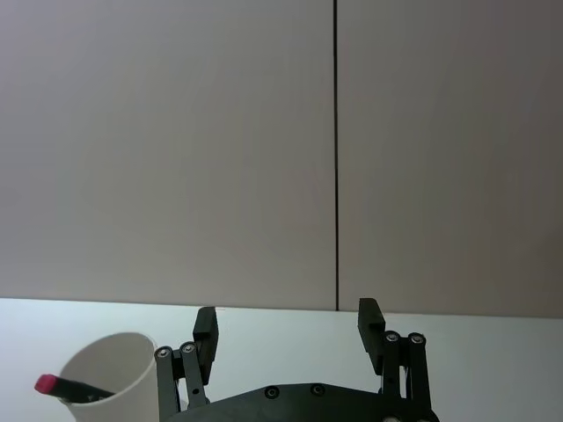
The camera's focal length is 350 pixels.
distance camera to pixel (206,116) - 0.441 m
pixel (559,281)/pixel (128,243) farther from lens - pixel (128,243)
Distance (pixel (128,243), pixel (410,172)) - 0.427 m
pixel (410,172) distance to camera - 0.424 m
depth excess of pixel (247,388) over pixel (388,345) - 0.297 m
